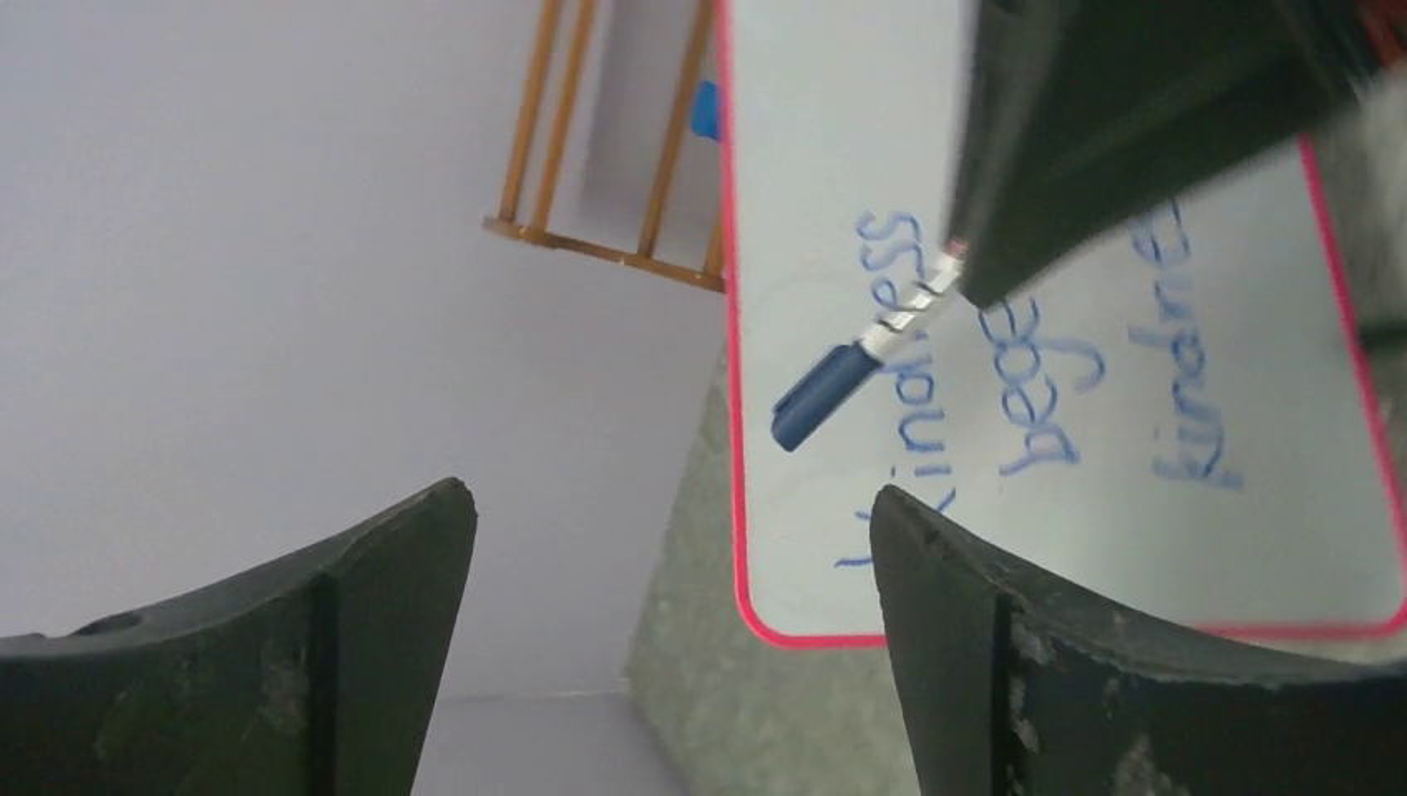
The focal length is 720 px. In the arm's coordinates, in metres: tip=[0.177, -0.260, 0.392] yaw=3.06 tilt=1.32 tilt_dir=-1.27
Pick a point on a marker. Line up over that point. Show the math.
Marker: pixel (847, 365)
Where the gripper would land: (1240, 534)
Gap right in the picture: about -0.015 m
Gap up in the picture: about 0.041 m
Picture right, in the arm's axes = (cos(yaw), sin(yaw)) = (cos(3.06), sin(3.06)) = (-0.997, 0.082)
Picture up, in the arm's axes = (-sin(yaw), cos(yaw)) = (-0.082, -0.997)
Move = gap right * picture right + gap up * picture up = -0.015 * (-0.997, 0.082) + 0.041 * (-0.082, -0.997) = (0.012, -0.042) m
New position = tip + move = (0.177, -0.260) + (0.012, -0.042) = (0.189, -0.302) m
Distance to move = sqrt(0.012^2 + (-0.042)^2) = 0.044 m
Lined up before the move (within 0.02 m)? 0.044 >= 0.02, so no
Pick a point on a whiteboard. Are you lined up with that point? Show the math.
Whiteboard: pixel (1125, 422)
Where the gripper would land: (1240, 534)
Gap right in the picture: about -0.029 m
Gap up in the picture: about 0.052 m
Picture right, in the arm's axes = (cos(yaw), sin(yaw)) = (cos(3.06), sin(3.06)) = (-0.997, 0.082)
Picture up, in the arm's axes = (-sin(yaw), cos(yaw)) = (-0.082, -0.997)
Move = gap right * picture right + gap up * picture up = -0.029 * (-0.997, 0.082) + 0.052 * (-0.082, -0.997) = (0.025, -0.054) m
New position = tip + move = (0.177, -0.260) + (0.025, -0.054) = (0.202, -0.314) m
Distance to move = sqrt(0.025^2 + (-0.054)^2) = 0.060 m
Lined up (within 0.02 m)? 0.060 >= 0.02, so no
